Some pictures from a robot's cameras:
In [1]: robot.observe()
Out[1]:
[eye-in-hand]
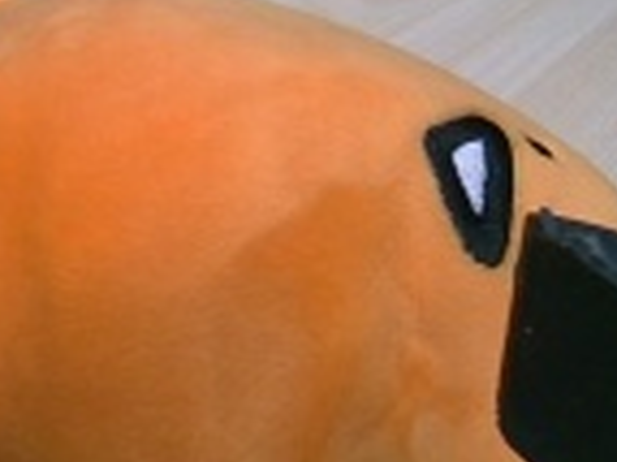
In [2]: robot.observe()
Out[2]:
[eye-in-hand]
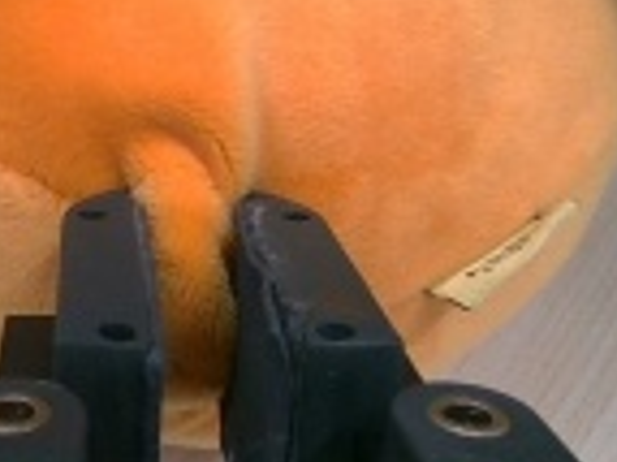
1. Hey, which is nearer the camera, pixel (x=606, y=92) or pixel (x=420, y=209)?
Pixel (x=420, y=209).
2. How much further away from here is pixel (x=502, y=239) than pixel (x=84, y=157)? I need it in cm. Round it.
2 centimetres.
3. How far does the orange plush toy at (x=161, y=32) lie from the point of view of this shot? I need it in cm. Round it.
10 centimetres.
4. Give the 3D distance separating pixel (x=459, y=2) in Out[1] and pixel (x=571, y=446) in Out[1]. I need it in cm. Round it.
26 centimetres.
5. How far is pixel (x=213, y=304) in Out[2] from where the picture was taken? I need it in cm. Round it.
9 centimetres.
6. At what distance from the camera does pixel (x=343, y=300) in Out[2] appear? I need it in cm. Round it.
8 centimetres.
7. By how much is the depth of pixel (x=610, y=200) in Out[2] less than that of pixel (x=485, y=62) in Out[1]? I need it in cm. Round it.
10 centimetres.
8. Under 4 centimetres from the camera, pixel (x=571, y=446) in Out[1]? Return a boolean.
False
